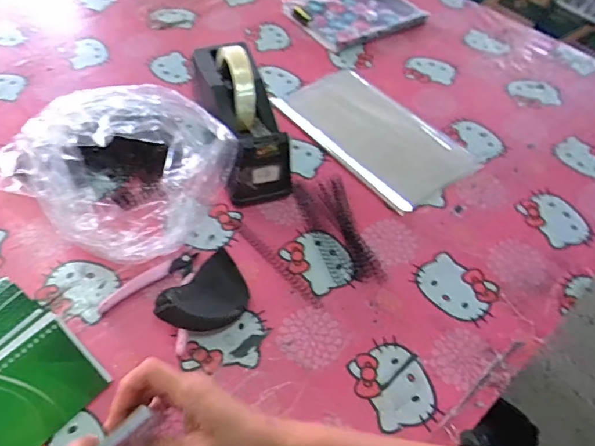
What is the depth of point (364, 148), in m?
0.628
